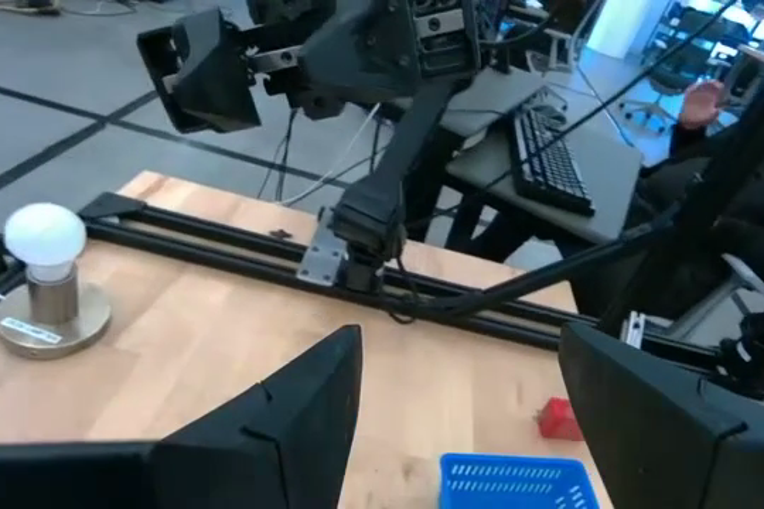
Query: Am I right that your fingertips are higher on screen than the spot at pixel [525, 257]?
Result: no
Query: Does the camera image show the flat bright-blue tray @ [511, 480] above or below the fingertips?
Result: below
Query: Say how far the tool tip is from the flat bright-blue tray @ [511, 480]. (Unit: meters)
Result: 0.414
